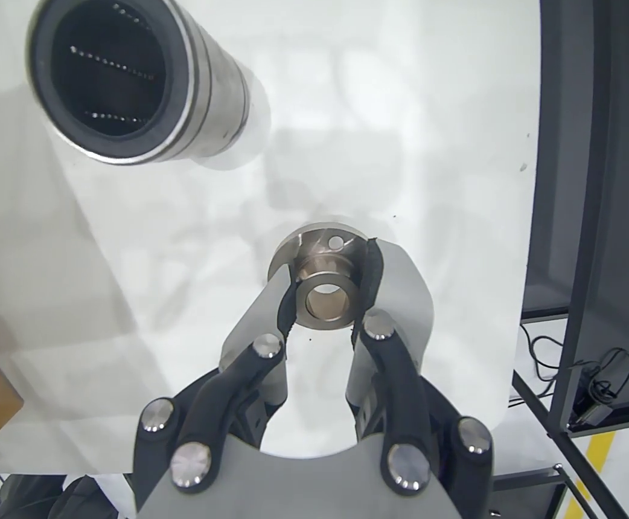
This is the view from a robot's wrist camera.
1. Find the depth of the steel cylindrical bearing at (214, 106). Reply in plain English.
Around 9.3 cm.
2. Taking depth into account, what's the distance between the small flanged metal bushing at (316, 241) and the steel cylindrical bearing at (214, 106)? Reply in plain English.
roughly 6.2 cm
3. Give the depth of the small flanged metal bushing at (316, 241) relative to the camera. Reply in plain English.
I'd estimate 12.4 cm.
4. Report the depth value at pixel (120, 275). Reply in plain English.
Maybe 17.3 cm.
